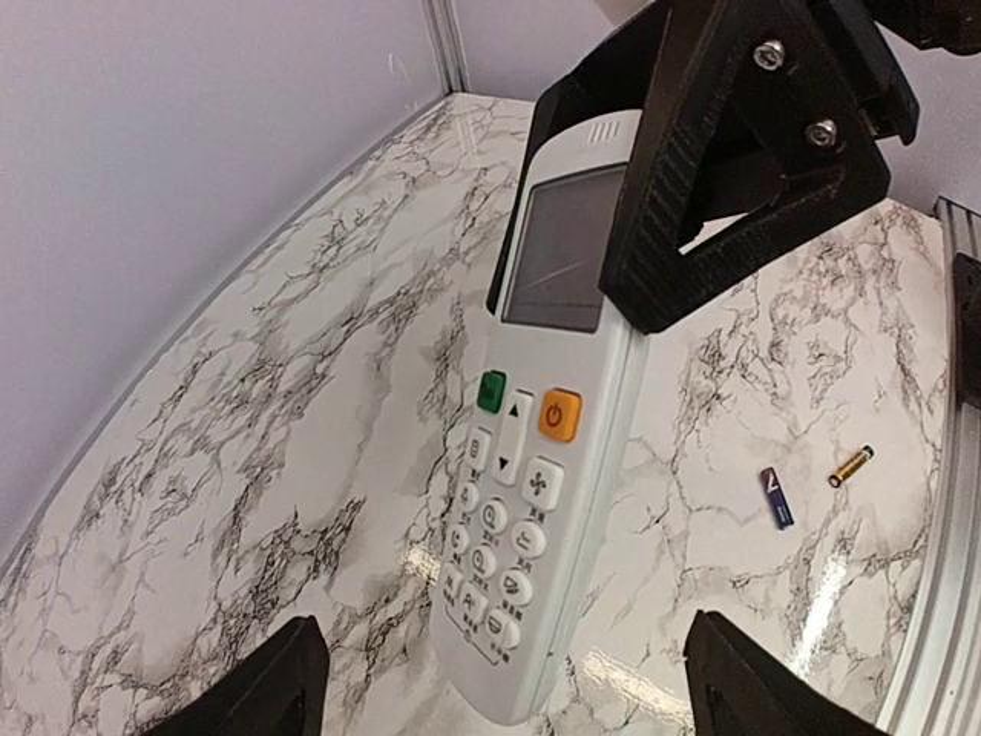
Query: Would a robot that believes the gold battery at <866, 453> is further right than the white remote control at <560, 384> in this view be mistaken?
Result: No
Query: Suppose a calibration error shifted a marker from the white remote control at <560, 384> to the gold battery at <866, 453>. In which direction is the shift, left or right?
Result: Right
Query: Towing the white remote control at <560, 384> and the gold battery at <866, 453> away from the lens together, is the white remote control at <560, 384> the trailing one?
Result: Yes
